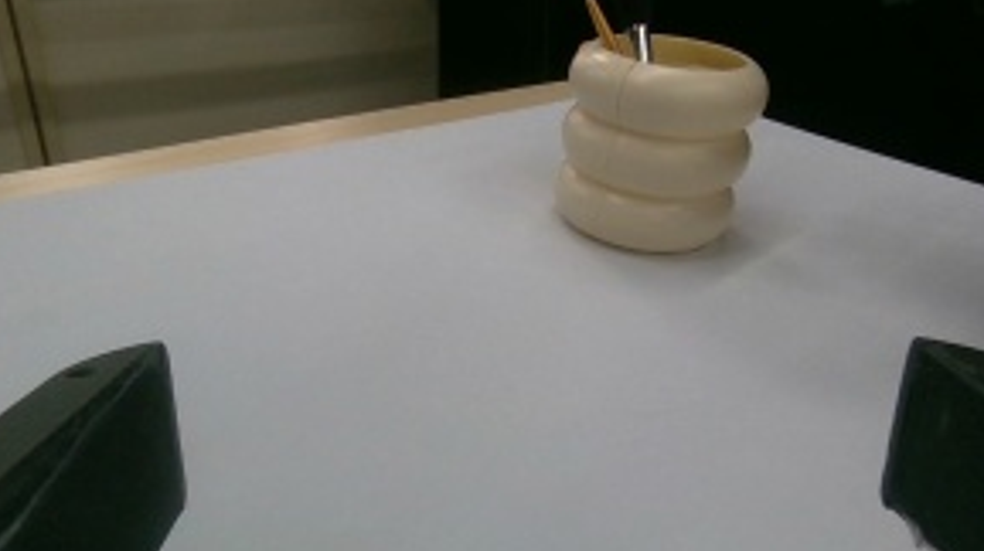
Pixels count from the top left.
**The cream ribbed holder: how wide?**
Roughly 9.7cm.

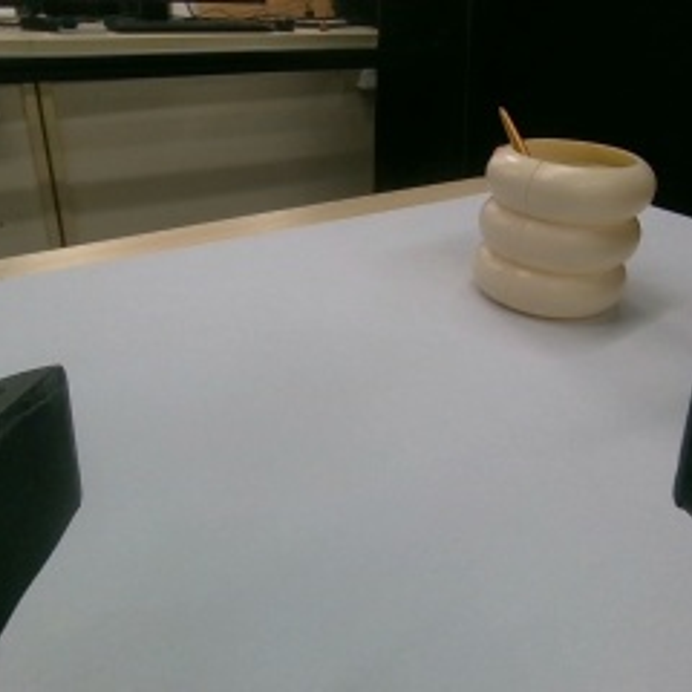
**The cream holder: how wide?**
Roughly 9.9cm.

